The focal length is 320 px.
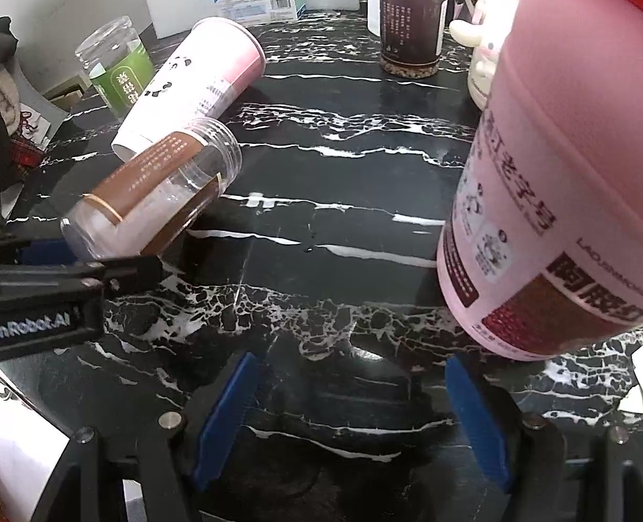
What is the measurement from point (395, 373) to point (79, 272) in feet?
0.522

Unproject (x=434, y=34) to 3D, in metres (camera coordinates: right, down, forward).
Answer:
(0.093, -0.200, 0.219)

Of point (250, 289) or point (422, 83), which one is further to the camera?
point (422, 83)

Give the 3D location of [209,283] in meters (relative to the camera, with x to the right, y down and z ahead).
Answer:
(-0.074, 0.014, 0.205)

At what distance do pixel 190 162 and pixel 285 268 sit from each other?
0.087 metres

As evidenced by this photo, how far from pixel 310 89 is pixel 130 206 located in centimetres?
20.6

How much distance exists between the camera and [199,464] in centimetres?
6.3

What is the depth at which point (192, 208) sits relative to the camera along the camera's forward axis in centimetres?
17.5

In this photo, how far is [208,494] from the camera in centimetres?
14.9

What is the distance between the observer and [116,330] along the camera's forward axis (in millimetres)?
201

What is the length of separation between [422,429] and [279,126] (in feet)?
0.812

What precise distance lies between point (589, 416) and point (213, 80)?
366mm

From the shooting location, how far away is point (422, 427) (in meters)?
0.152

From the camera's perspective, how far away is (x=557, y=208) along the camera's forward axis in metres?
0.061

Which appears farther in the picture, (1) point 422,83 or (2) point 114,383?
(1) point 422,83

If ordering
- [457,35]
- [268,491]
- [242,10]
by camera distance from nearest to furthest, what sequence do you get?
1. [268,491]
2. [457,35]
3. [242,10]

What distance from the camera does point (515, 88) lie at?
0.060 metres

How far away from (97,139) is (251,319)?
1.059 feet

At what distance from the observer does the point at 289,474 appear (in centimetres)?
15.1

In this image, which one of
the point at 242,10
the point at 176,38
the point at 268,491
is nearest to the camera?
the point at 268,491

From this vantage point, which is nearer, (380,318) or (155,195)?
(155,195)

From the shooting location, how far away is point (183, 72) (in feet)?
0.679

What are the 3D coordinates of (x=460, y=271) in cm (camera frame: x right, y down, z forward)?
(5.9, 0.4, 12.8)
